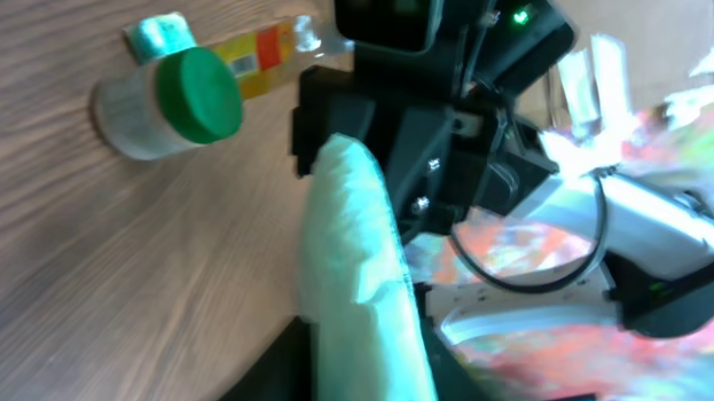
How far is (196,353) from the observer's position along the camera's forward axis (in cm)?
31.4

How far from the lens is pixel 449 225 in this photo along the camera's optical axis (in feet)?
0.636

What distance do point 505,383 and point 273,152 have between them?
1.277m

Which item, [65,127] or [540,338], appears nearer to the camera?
[65,127]

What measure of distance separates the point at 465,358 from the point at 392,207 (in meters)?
1.371

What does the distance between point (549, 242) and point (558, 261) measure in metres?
0.067

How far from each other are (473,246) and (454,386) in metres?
1.077

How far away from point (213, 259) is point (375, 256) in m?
0.308

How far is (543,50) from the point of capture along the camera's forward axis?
0.220 metres

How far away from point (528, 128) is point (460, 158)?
12.8 cm

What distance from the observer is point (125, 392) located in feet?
0.821

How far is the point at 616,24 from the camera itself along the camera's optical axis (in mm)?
758

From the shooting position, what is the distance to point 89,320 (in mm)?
237

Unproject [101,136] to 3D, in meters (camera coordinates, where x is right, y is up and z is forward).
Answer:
(-0.185, 0.046, 0.269)

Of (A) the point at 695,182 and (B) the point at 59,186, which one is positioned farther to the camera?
(A) the point at 695,182

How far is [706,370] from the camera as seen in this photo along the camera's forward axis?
113.7 centimetres

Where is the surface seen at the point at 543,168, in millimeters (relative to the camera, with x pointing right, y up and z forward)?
(128, 21, 253)

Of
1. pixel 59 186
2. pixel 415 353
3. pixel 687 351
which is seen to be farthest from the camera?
pixel 687 351

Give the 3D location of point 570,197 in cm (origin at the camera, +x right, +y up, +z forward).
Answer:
(16.4, 0.2, 28.3)

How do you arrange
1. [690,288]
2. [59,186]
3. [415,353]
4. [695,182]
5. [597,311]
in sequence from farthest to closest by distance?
[695,182] > [597,311] > [690,288] > [59,186] > [415,353]

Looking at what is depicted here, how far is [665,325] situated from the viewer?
1.188ft

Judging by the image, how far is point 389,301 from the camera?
0.244 feet

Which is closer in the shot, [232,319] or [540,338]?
[232,319]
